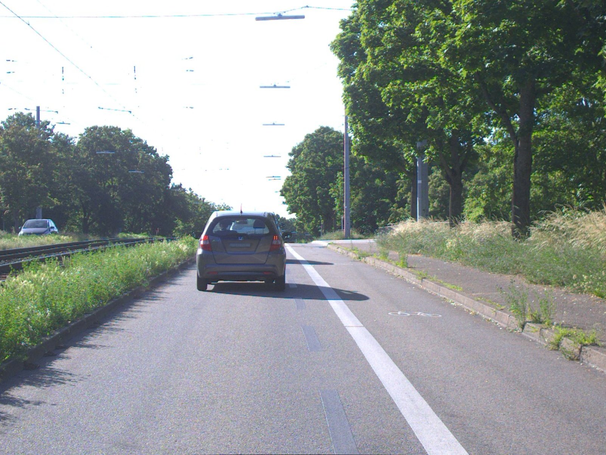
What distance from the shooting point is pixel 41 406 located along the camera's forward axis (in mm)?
9900

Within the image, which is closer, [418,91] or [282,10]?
[418,91]

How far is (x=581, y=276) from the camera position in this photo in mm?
21581

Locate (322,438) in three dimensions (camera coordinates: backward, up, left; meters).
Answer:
(-8.60, -1.38, -0.13)

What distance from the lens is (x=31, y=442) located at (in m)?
8.32

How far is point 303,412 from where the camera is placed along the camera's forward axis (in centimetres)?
967

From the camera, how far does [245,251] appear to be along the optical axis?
23.2 m

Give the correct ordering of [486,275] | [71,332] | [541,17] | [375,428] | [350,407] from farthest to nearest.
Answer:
[486,275] → [541,17] → [71,332] → [350,407] → [375,428]

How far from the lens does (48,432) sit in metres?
8.74

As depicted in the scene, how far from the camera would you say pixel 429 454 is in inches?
317

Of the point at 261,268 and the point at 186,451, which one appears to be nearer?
the point at 186,451

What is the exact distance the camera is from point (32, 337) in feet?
41.8

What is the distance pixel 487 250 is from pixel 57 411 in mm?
23182

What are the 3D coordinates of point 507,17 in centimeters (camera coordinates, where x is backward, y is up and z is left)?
(-2088, 335, -329)

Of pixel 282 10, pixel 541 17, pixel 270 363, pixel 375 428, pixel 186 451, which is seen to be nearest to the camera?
pixel 186 451

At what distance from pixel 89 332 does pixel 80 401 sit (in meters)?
5.52

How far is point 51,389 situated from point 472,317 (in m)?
9.18

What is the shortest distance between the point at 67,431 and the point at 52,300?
630 centimetres

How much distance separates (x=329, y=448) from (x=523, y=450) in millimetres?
1274

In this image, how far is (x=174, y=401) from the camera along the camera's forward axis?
10155mm

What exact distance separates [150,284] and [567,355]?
10.9 m

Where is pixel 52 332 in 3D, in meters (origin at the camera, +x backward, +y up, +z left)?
(-13.97, -1.13, 2.70)

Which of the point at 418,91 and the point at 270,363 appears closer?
the point at 270,363
